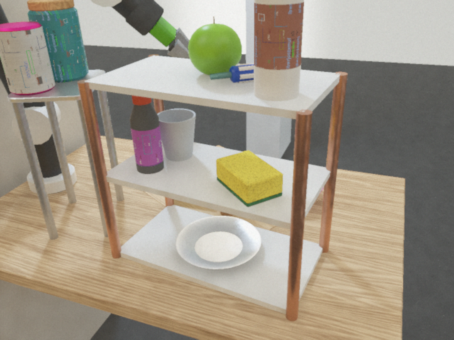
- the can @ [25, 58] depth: 68.3 cm
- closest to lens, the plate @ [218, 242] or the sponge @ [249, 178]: The sponge
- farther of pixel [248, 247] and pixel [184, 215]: Pixel [184, 215]
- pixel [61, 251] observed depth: 81.7 cm
